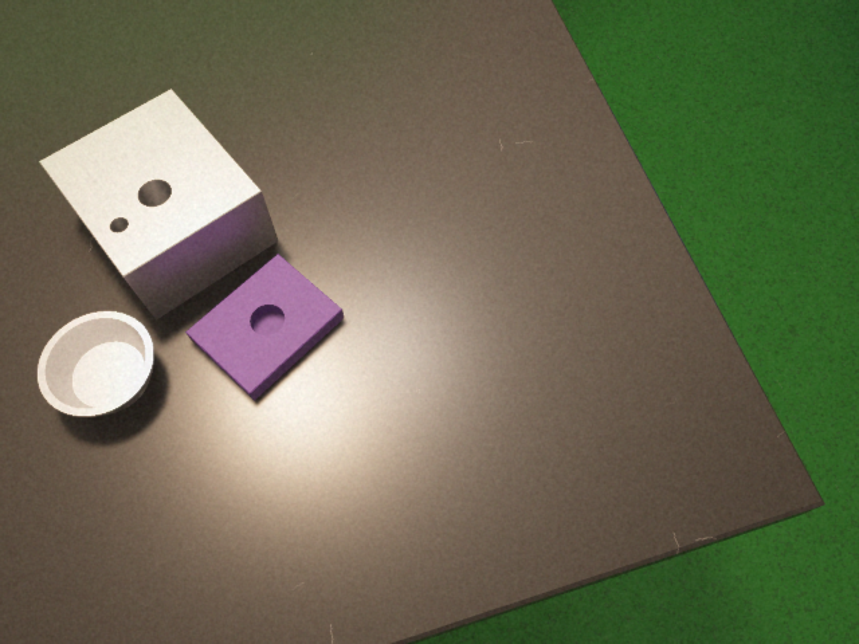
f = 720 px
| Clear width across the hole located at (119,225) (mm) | 10 |
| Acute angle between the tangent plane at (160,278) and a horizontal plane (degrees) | 90 |
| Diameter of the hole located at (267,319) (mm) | 18 |
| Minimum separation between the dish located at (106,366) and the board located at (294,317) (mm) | 18 |
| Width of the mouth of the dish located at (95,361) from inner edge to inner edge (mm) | 49 |
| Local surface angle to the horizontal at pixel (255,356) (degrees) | 0 |
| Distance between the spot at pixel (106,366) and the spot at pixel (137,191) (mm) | 92 |
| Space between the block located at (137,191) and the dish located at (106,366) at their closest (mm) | 10 |
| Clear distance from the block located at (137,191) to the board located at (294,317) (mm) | 13 |
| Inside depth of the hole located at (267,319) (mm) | 9 |
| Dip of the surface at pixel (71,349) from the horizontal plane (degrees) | 68 |
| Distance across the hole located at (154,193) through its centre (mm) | 17 |
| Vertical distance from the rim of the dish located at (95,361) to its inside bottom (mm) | 16 |
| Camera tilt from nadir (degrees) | 26 |
